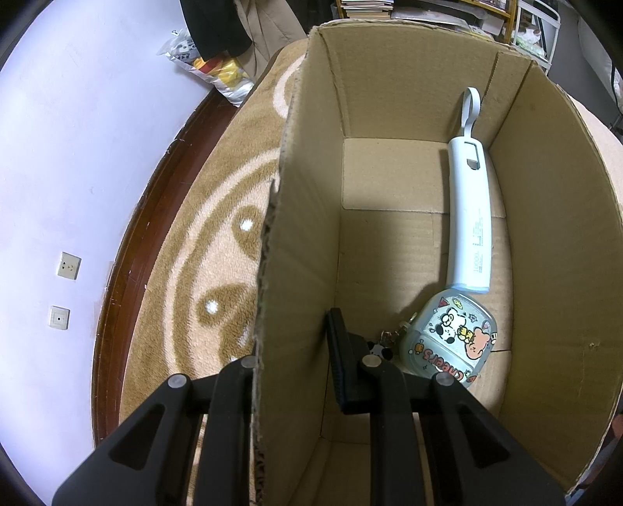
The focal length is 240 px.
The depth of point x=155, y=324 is 20.0 cm.
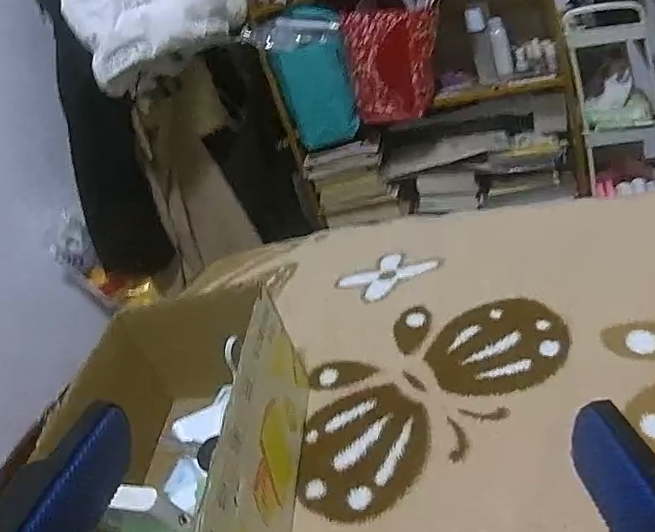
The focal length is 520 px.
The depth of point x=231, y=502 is 24.9 cm.
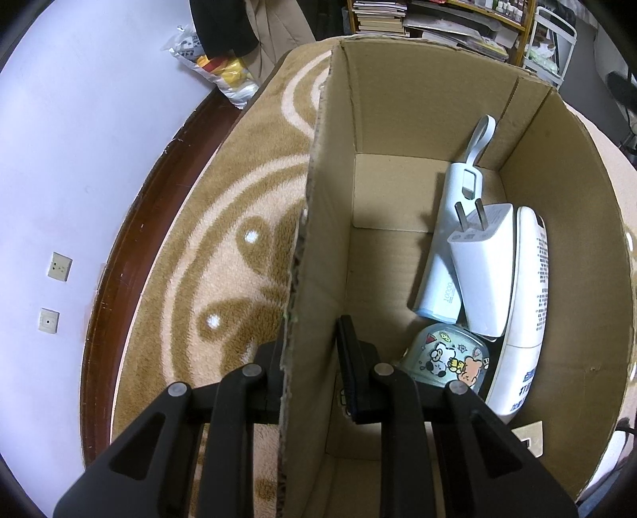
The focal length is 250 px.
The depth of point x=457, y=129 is 13.3 cm.
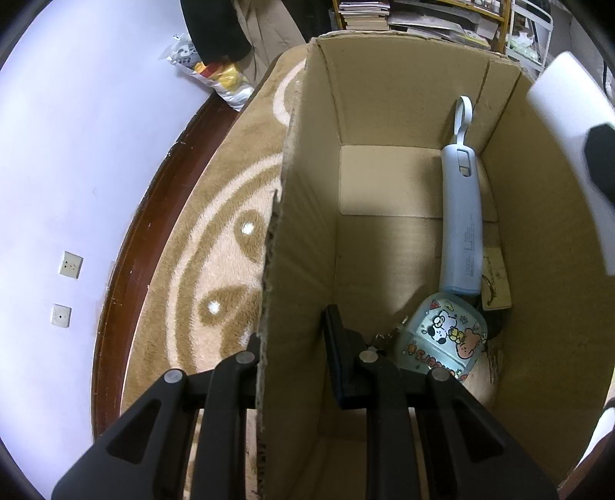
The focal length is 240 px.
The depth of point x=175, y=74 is 66.2 cm.
